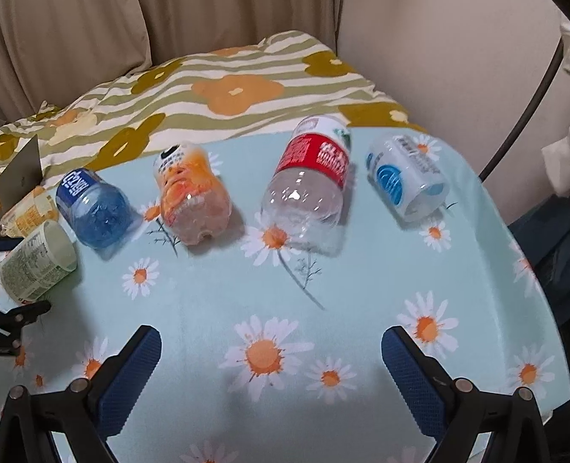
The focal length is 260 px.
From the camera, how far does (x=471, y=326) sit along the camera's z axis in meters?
0.180

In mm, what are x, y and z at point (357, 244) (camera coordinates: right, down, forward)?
(66, 11, 229)

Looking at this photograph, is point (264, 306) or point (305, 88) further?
point (305, 88)

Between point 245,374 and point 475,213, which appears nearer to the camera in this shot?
point 245,374

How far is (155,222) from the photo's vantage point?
0.245 meters

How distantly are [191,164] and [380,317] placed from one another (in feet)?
0.666

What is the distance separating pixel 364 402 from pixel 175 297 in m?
0.172

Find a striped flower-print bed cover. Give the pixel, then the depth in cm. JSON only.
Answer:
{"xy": [235, 88], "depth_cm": 76.2}

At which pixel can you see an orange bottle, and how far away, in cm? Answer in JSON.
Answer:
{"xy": [190, 194], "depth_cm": 18.5}

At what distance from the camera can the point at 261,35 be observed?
114.5cm

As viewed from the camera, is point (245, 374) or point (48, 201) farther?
point (48, 201)

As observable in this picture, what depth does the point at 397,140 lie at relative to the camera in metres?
0.223

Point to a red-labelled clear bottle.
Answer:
(307,182)

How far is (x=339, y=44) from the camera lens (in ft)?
3.676

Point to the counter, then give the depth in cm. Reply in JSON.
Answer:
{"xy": [354, 411], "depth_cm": 15.0}

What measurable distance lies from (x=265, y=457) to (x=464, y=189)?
331 millimetres

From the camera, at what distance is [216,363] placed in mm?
171

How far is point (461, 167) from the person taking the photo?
264mm

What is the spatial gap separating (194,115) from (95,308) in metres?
0.605

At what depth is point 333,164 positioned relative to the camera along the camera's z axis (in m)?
0.207

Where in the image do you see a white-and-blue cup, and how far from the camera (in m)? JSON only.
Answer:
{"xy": [405, 177], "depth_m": 0.209}

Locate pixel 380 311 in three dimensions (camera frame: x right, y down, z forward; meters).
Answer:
(0.078, 0.063, 0.193)
